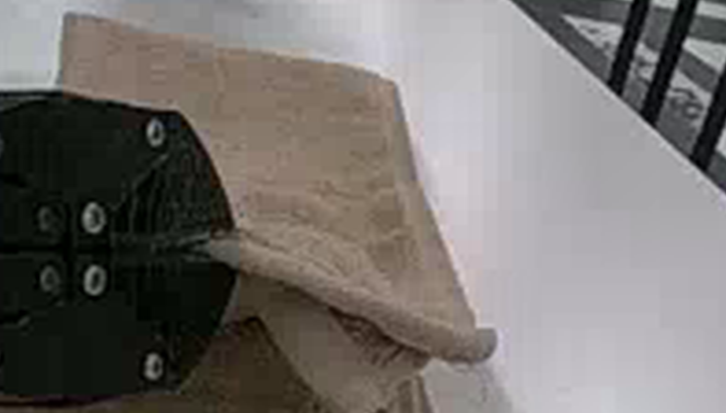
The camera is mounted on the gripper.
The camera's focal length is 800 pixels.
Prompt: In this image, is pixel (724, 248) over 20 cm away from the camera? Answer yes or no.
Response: Yes

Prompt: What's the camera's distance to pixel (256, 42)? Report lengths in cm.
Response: 59.2 cm

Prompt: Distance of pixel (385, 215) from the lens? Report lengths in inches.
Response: 13.6 in

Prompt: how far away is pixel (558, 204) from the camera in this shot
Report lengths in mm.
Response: 444 mm

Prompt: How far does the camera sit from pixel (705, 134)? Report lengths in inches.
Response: 86.7 in

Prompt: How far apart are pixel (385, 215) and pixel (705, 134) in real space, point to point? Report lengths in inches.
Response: 83.2 in

